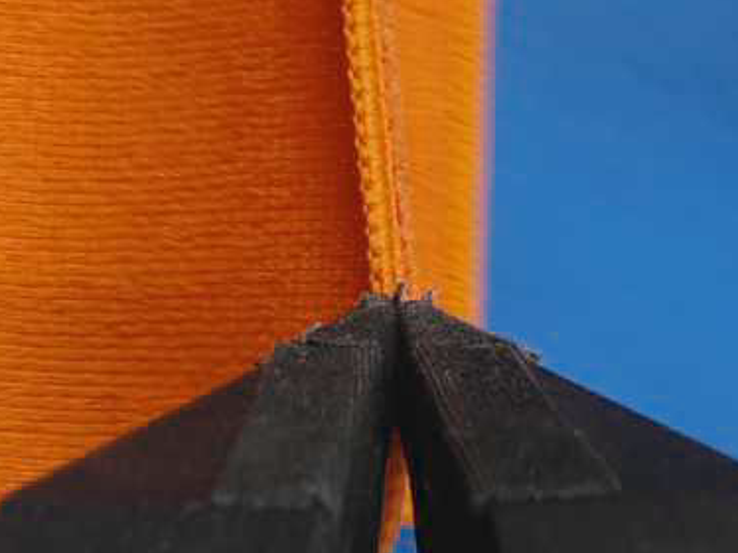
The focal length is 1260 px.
Operator: How far is pixel (x=687, y=123) from me, looking through this camera? Give it in cm.
Robot: 24.1 cm
Operator: Report the point-to-point distance between pixel (x=4, y=273) and pixel (x=235, y=26). Give it in cm.
Robot: 5.1 cm
Operator: What's the camera depth reading for pixel (x=150, y=453)? Give it in cm.
Robot: 8.7 cm
